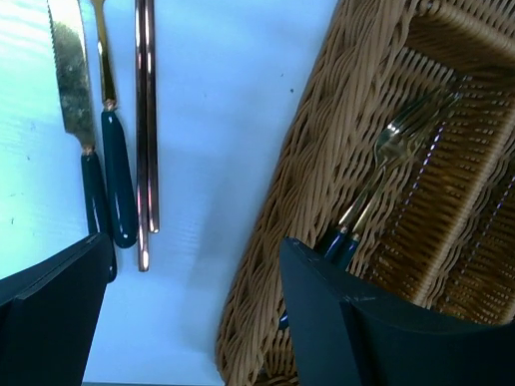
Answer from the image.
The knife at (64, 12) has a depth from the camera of eight inches.
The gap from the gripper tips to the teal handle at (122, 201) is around four inches.
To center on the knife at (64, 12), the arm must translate left.
